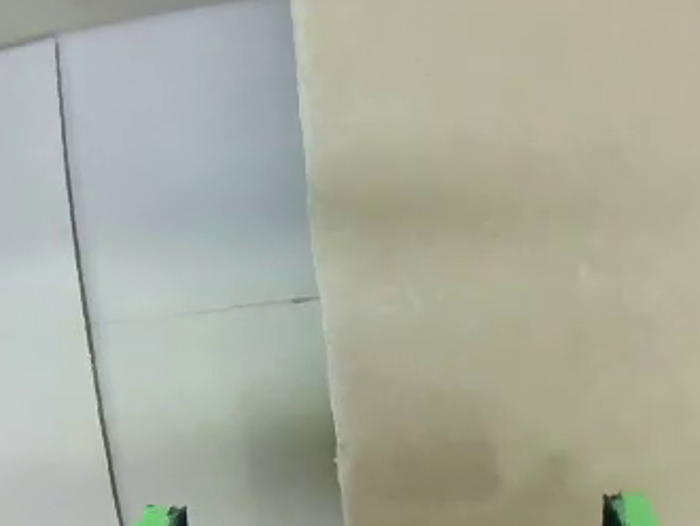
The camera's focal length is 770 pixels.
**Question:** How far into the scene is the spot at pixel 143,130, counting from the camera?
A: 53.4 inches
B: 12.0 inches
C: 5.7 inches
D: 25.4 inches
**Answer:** B

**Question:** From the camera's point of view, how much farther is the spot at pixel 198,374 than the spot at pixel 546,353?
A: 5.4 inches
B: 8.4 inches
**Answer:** A

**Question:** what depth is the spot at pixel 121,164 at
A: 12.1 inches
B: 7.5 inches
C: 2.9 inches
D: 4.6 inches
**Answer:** A

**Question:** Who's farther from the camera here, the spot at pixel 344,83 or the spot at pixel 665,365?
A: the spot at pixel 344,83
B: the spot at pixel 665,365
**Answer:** B

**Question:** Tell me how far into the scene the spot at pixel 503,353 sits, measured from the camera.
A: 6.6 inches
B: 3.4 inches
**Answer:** A

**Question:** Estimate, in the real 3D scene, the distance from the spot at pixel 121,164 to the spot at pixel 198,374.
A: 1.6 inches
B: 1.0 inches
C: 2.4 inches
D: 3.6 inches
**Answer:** D

